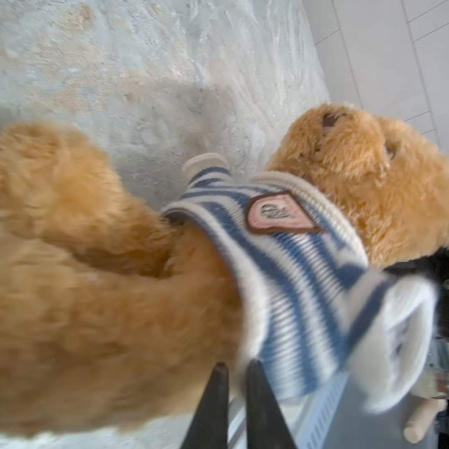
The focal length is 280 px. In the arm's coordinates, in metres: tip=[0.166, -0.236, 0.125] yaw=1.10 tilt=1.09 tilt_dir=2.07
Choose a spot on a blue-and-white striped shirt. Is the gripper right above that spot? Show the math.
Blue-and-white striped shirt: at (283, 261)
Where the gripper would land: (188, 370)
Offset right in the image ≈ 0.022 m
Offset up in the image ≈ 0.038 m
Image right, in the arm's axes = (cos(yaw), sin(yaw)) = (cos(1.10), sin(1.10)) = (0.454, 0.891)
Image up, in the arm's axes = (-sin(yaw), cos(yaw)) = (-0.891, 0.454)
Move = offset right × image right + offset up × image up = 0.022 × (0.454, 0.891) + 0.038 × (-0.891, 0.454) = (-0.024, 0.037) m
Goal = tip + move = (0.166, -0.236) + (-0.024, 0.037) = (0.142, -0.199) m
Distance to move = √((-0.024)² + 0.037²) = 0.044 m
Lined up (within 0.02 m)? 0.044 ≥ 0.02, so no
